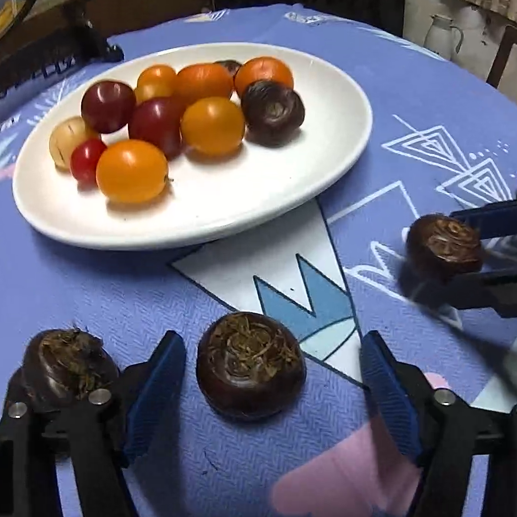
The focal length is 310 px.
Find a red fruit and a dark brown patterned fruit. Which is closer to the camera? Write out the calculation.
Red fruit: at (155, 119), depth: about 15.6 cm
Dark brown patterned fruit: at (249, 363), depth: about 9.6 cm
Compare the depths: 9.6 < 15.6
Answer: dark brown patterned fruit
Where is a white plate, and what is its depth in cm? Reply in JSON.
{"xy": [213, 200], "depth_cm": 16.1}
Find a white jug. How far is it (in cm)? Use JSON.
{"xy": [439, 39], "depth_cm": 92.5}
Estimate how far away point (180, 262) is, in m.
0.146
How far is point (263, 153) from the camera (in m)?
0.183
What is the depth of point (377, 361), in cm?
9.8
